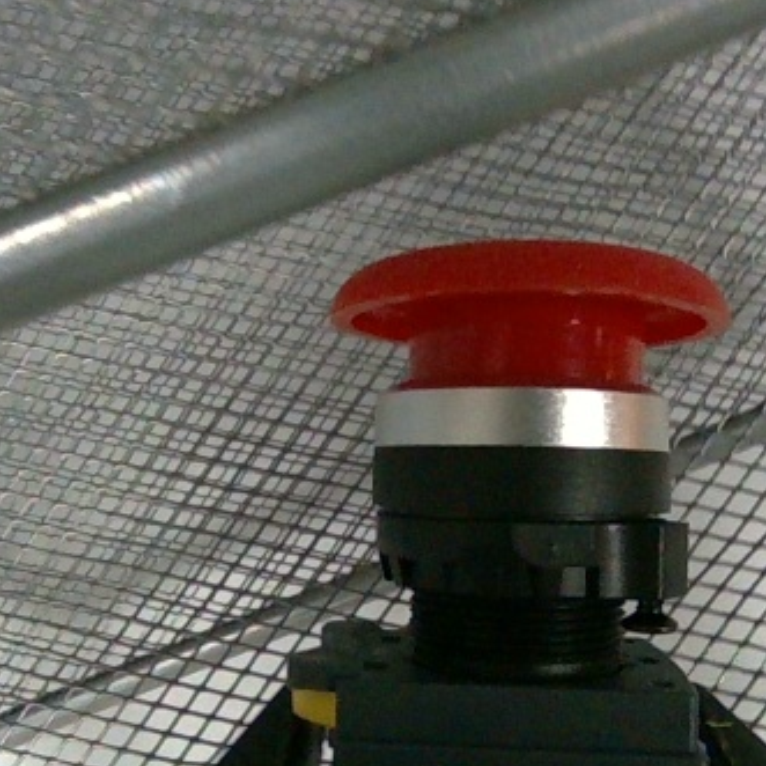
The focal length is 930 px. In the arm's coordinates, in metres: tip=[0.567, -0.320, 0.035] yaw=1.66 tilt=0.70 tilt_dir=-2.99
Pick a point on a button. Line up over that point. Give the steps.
Button: pixel (521, 494)
Spot straight below the gripper: (480, 677)
Error right in the image ≈ 0.003 m
Error up in the image ≈ 0.017 m
Image right, in the arm's axes = (cos(yaw), sin(yaw)) = (cos(1.66), sin(1.66)) = (-0.089, 0.996)
Image up, in the arm's axes = (-sin(yaw), cos(yaw)) = (-0.996, -0.089)
Move = error right · image right + error up · image up = 0.003 · (-0.089, 0.996) + 0.017 · (-0.996, -0.089) = (-0.017, 0.001) m
New position = tip + move = (0.567, -0.320) + (-0.017, 0.001) = (0.550, -0.319) m
Distance to move = √((-0.017)² + 0.001²) = 0.017 m
Already lined up (within 0.02 m)? 0.017 < 0.02, so yes
